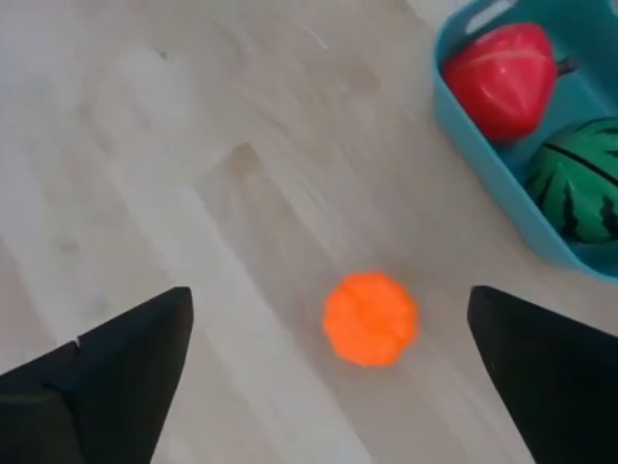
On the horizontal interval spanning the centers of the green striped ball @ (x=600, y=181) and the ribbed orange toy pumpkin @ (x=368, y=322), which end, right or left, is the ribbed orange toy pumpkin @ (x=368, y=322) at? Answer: left
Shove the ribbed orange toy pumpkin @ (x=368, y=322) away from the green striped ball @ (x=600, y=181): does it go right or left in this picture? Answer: left
